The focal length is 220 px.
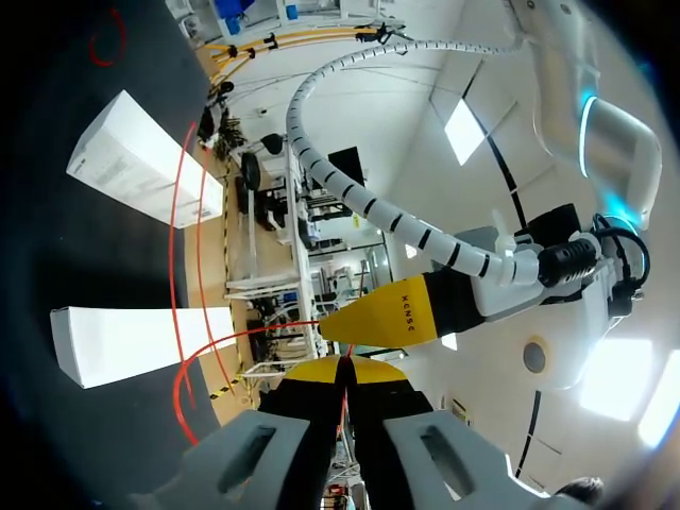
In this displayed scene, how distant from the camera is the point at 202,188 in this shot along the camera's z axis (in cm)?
28.3

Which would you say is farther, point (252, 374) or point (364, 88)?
point (364, 88)

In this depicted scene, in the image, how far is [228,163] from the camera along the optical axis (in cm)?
211.0

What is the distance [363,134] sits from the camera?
3.15 metres

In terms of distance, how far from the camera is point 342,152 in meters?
2.40

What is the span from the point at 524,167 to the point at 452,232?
1.66 m

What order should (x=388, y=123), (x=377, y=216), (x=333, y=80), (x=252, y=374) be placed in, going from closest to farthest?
(x=377, y=216)
(x=252, y=374)
(x=333, y=80)
(x=388, y=123)

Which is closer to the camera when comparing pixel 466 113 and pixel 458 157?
pixel 466 113

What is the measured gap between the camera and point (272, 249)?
350.0cm

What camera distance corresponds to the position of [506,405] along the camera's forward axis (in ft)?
5.43

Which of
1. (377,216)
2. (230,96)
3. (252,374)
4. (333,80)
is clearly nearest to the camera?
(377,216)

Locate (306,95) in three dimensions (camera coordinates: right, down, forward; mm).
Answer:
(-23, -98, 106)

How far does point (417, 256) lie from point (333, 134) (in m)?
2.86

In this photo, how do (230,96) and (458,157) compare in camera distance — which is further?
(458,157)

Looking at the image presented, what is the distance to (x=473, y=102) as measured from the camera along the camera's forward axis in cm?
161.0

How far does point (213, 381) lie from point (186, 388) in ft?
4.46

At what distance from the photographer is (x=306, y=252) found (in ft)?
6.96

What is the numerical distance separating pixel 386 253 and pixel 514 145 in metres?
4.17

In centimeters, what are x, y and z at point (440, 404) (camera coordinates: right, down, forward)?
(189.8, 289.6, 352.9)

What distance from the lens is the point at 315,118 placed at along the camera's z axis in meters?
2.60

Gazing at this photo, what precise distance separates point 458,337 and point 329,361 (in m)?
3.56

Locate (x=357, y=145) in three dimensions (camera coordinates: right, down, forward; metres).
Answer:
(0.197, -1.934, 3.425)

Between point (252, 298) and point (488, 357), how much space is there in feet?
9.36
